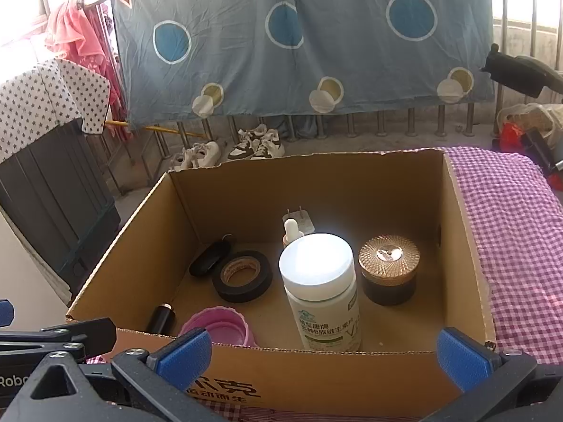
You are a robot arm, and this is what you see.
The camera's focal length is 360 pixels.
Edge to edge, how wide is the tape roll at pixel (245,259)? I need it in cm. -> around 6 cm
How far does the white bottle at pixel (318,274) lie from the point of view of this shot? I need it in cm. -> around 22 cm
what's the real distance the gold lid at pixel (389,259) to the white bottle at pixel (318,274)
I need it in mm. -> around 104 mm
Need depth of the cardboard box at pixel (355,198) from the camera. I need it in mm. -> around 353 mm
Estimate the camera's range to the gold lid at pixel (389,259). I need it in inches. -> around 12 in
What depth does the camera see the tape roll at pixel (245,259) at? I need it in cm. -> around 37 cm
